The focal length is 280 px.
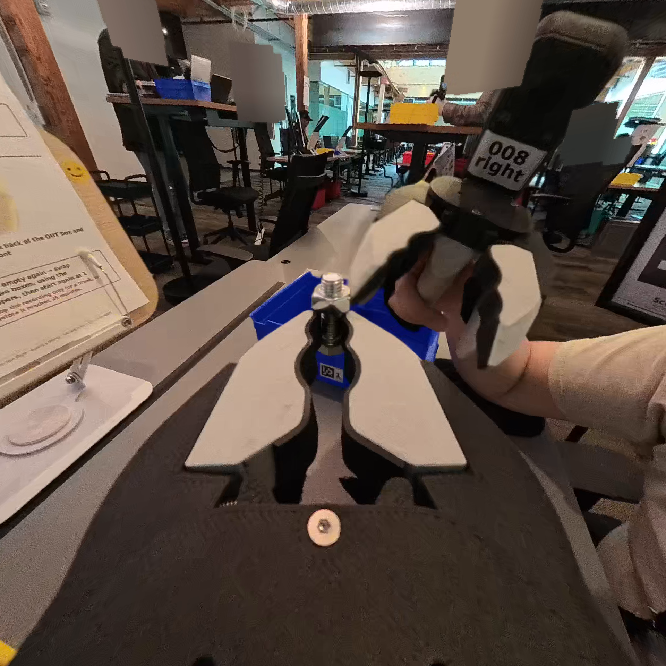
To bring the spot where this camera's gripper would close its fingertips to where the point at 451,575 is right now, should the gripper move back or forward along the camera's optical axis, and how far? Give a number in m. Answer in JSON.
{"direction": "back", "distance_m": 0.100}

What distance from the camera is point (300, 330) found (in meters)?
0.111

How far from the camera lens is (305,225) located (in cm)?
155.1

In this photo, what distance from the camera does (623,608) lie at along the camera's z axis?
301mm

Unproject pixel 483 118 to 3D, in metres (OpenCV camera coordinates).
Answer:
(0.847, -1.211, 1.574)

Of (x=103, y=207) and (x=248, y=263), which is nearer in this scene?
(x=103, y=207)

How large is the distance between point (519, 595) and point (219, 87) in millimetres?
3058

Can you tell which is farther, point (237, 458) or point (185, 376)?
point (185, 376)

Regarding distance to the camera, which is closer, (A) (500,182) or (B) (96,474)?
(A) (500,182)

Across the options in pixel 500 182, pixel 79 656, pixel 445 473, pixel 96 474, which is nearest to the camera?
pixel 79 656

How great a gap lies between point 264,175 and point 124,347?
184.12 inches

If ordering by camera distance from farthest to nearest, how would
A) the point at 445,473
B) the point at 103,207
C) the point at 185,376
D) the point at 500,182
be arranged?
the point at 185,376
the point at 103,207
the point at 500,182
the point at 445,473

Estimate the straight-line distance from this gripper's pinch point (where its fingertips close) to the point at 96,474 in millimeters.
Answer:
380

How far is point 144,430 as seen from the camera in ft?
1.254

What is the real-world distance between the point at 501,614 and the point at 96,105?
597.2 cm

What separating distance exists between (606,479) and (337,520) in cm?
65.6

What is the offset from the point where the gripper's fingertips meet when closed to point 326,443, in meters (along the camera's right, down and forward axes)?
(-0.008, 0.160, 0.239)

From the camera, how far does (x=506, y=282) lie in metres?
0.143

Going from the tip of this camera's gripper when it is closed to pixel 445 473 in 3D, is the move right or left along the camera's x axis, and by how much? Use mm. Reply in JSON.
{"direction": "right", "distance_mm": 26}

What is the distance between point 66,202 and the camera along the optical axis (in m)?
0.316

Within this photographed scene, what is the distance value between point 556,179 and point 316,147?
3595mm

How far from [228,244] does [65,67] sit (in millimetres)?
3242

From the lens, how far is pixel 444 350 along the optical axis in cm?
56.9

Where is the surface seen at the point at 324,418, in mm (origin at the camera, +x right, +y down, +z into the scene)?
(-12, 127, 417)

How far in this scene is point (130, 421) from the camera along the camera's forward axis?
0.396 metres

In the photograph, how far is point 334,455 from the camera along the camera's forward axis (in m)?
0.368

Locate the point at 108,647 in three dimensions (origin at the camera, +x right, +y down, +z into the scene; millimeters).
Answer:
(-31, 43, 38)
